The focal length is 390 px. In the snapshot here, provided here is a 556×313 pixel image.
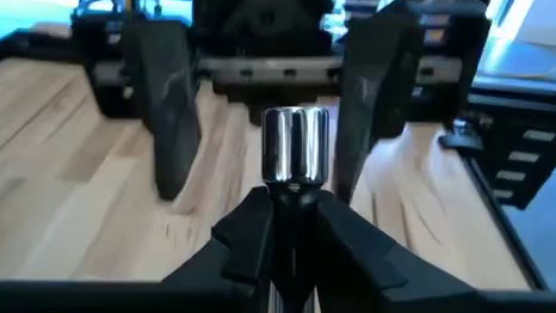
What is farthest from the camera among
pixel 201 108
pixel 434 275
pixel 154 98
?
pixel 201 108

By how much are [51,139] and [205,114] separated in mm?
207

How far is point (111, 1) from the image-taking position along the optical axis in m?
3.034

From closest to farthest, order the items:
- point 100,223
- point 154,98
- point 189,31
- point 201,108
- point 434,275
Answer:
point 434,275 → point 154,98 → point 189,31 → point 100,223 → point 201,108

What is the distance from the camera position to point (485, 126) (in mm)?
656

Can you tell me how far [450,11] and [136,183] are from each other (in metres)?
0.359

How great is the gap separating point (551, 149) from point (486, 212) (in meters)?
0.298

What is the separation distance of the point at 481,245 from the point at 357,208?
12.7 centimetres

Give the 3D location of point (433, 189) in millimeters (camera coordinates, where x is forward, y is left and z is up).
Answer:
(479, -183, -39)

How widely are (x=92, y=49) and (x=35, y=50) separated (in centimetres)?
57.9

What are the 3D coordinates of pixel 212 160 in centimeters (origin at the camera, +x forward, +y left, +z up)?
(47.0, 8.1, -0.5)

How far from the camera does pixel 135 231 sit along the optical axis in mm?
369

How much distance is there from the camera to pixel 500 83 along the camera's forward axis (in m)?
0.692

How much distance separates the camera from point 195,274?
0.200 feet

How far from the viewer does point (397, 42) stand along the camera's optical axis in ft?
0.502

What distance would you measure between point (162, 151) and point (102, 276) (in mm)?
252

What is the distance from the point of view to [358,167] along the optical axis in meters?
0.124

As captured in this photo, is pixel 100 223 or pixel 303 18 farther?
pixel 100 223

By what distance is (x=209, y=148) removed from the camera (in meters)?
0.490

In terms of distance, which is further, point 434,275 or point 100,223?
point 100,223

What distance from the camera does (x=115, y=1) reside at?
3013 millimetres

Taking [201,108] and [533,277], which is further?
[201,108]

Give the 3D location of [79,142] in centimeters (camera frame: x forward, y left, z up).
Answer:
(46.5, 25.1, 1.7)
